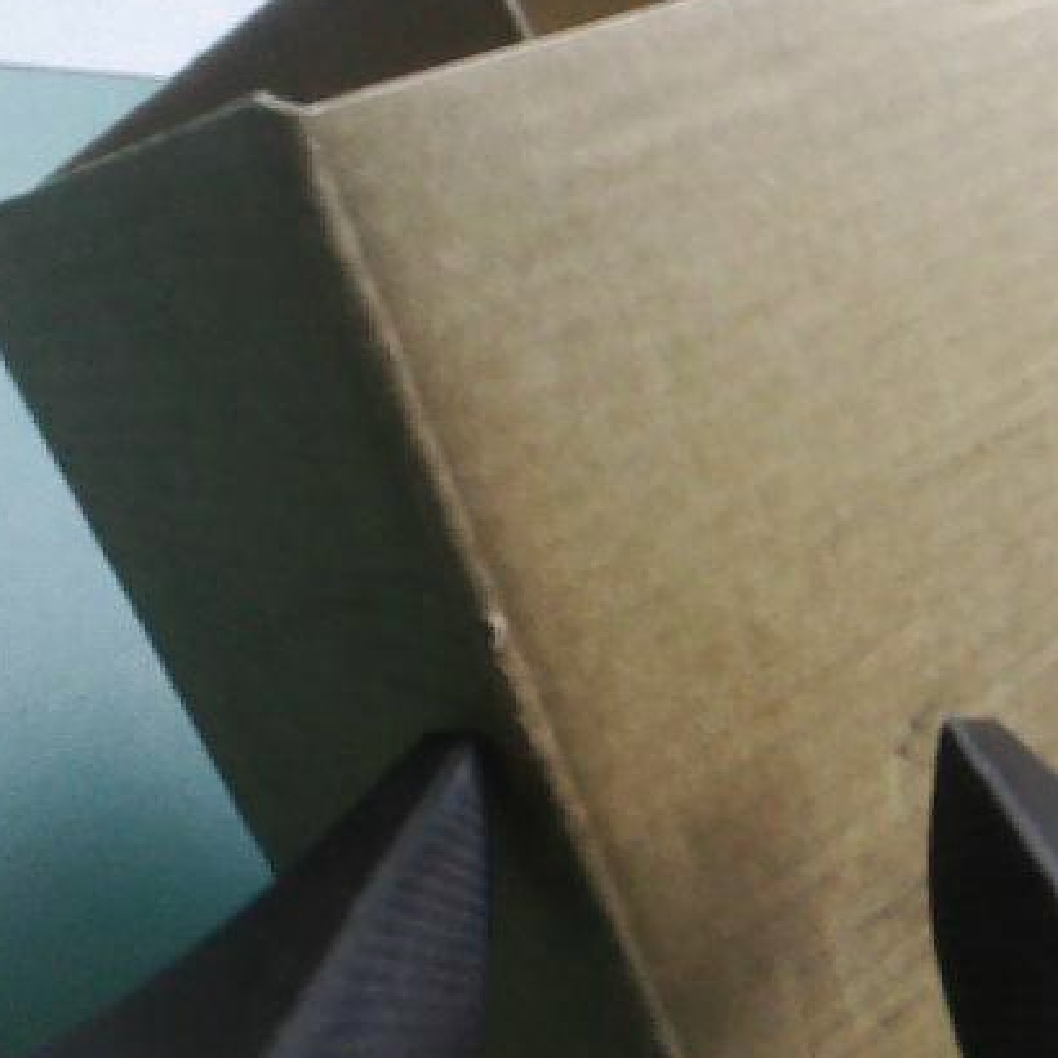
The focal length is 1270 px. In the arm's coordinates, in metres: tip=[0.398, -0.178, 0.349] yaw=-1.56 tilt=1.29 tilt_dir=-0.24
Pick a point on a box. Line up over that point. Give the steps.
Box: at (790, 445)
Spot straight below the gripper: (708, 825)
Gap right in the picture ≈ -0.008 m (measured in the arm's xy plane; from this camera angle, the point appears right of the landing spot)
Gap up in the picture ≈ 0.028 m
Picture right, in the arm's axes = (cos(yaw), sin(yaw)) = (cos(-1.56), sin(-1.56)) = (0.011, -1.000)
Picture up, in the arm's axes = (-sin(yaw), cos(yaw)) = (1.000, 0.011)
Move = gap right * picture right + gap up * picture up = -0.008 * (0.011, -1.000) + 0.028 * (1.000, 0.011) = (0.028, 0.008) m
Goal = tip + move = (0.398, -0.178) + (0.028, 0.008) = (0.426, -0.170) m
Distance to move = sqrt(0.028^2 + 0.008^2) = 0.029 m
Lined up to begin with (within 0.02 m)? 0.029 >= 0.02, so no
